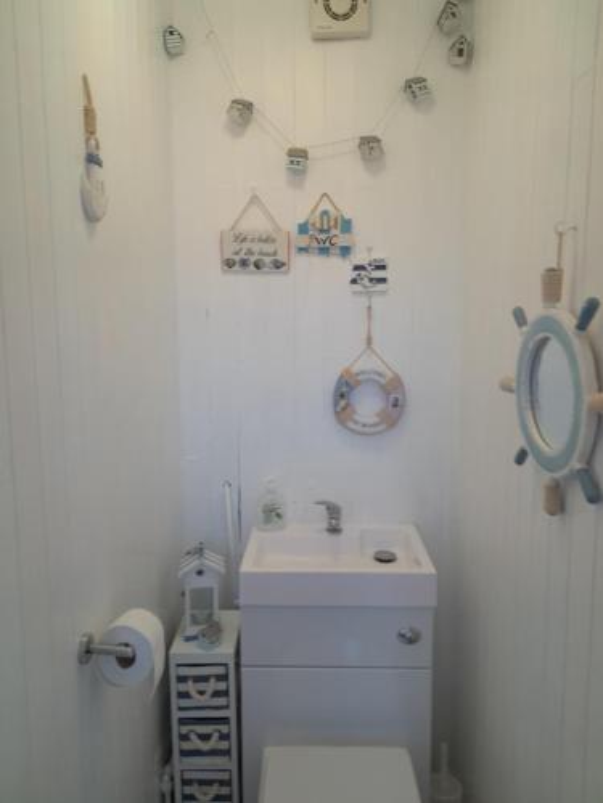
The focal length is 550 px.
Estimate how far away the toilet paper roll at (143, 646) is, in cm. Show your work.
Endpoints: (132, 608), (132, 686)
Actual span ≈ 16.1 cm
Span in pixels = 686 − 608 = 78 px
Depth = focal length × actual span / span in pixels = 550 × 16.1 / 78 = 113.5 cm
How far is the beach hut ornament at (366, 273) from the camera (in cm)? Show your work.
Endpoints: (349, 275), (388, 275)
Actual span ≈ 13.2 cm
Span in pixels = 388 − 349 = 39 px
Depth = focal length × actual span / span in pixels = 550 × 13.2 / 39 = 186.2 cm
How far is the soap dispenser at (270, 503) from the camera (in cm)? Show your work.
Endpoints: (270, 477), (272, 529)
Actual span ≈ 18.0 cm
Span in pixels = √((272 − 270)² + (529 − 477)²) = 52 px
Depth = focal length × actual span / span in pixels = 550 × 18.0 / 52 = 190.4 cm
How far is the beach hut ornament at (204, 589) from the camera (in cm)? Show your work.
Endpoints: (203, 544), (196, 640)
Actual span ≈ 30.3 cm
Span in pixels = √((203 − 196)² + (640 − 544)²) = 96 px
Depth = focal length × actual span / span in pixels = 550 × 30.3 / 96 = 173.6 cm
